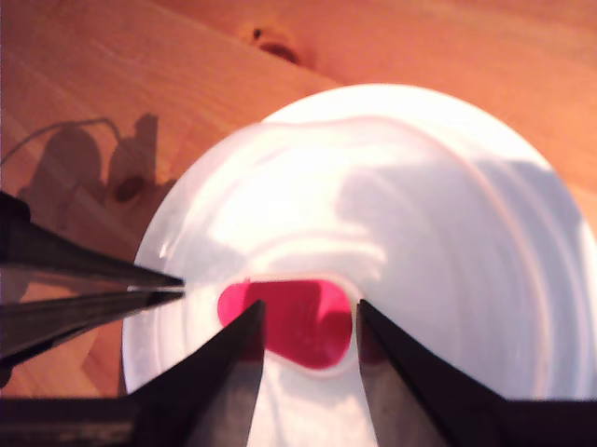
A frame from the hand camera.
<question>How far does the surface at (280,173) lie from the point of view of this shot? Measure in inches.</question>
<answer>approx. 8.7 inches</answer>
<question>the surface at (48,52) vs the surface at (563,258), which is further away</question>
<answer>the surface at (48,52)</answer>
<question>What depth does the camera see the surface at (76,51) at? Measure in inches.</question>
<answer>approx. 13.1 inches</answer>
<question>How much farther from the camera is the surface at (103,146) than the surface at (192,337)? Measure in inches.</question>
<answer>approx. 2.7 inches</answer>
<question>Depth reading at the surface at (376,236)? Measure in inches.</question>
<answer>approx. 7.7 inches</answer>
<question>how far is the surface at (563,258) from the surface at (280,173) in real life
Measure in inches.</question>
<answer>approx. 5.2 inches</answer>
<question>If I drew a straight line from the surface at (376,236) to the surface at (76,51), how long would it be? Measure in inches.</question>
<answer>approx. 11.3 inches</answer>
